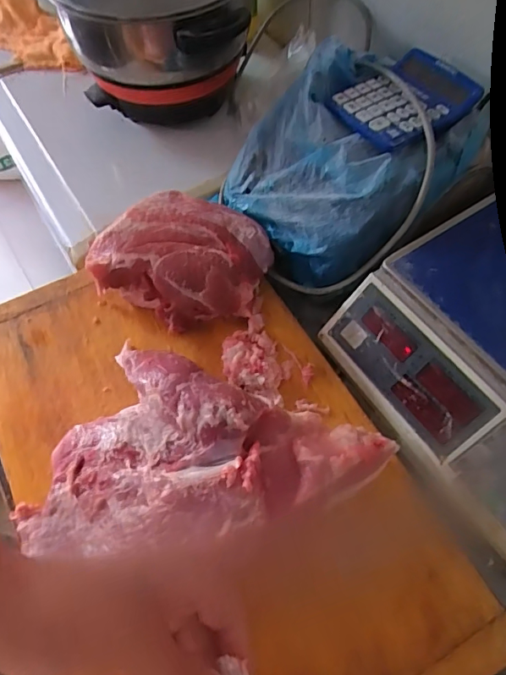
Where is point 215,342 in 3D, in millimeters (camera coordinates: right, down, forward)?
(-44, 6, 562)

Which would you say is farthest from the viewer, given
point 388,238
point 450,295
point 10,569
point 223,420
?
point 388,238

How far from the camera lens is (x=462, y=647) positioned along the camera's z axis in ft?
1.306

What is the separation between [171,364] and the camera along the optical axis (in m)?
0.474

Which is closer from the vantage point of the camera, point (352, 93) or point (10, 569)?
point (10, 569)

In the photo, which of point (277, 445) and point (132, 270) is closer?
point (277, 445)

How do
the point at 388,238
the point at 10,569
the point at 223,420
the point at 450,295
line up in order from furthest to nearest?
1. the point at 388,238
2. the point at 450,295
3. the point at 223,420
4. the point at 10,569

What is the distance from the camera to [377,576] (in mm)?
426

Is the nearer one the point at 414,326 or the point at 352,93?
the point at 414,326

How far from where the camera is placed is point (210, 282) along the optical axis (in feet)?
1.761

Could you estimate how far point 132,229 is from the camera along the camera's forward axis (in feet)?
1.853

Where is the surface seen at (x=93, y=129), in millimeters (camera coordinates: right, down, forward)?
(-271, -353, 820)

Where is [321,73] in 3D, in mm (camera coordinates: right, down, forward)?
(81, -314, 572)

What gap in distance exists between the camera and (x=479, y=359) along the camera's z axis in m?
0.464

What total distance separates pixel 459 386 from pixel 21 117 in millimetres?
815

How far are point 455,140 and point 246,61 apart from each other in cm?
46.4

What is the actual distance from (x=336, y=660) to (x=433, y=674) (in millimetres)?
80

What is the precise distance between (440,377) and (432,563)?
17.5cm

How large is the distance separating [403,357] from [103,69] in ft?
1.924

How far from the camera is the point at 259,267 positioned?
56.1 cm

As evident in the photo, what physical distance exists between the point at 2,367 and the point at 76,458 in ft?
0.584

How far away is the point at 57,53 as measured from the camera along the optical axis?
89.0 centimetres

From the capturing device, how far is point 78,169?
2.884 ft
